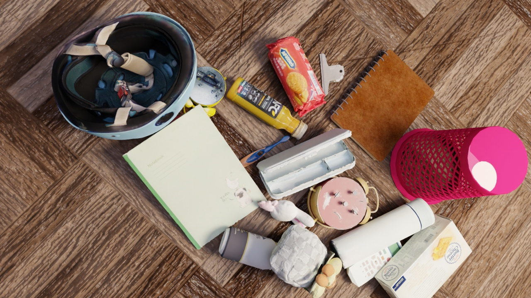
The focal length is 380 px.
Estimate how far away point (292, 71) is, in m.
0.800
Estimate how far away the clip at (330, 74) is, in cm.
87.9
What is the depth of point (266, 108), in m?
0.804
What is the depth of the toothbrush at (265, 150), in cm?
84.2
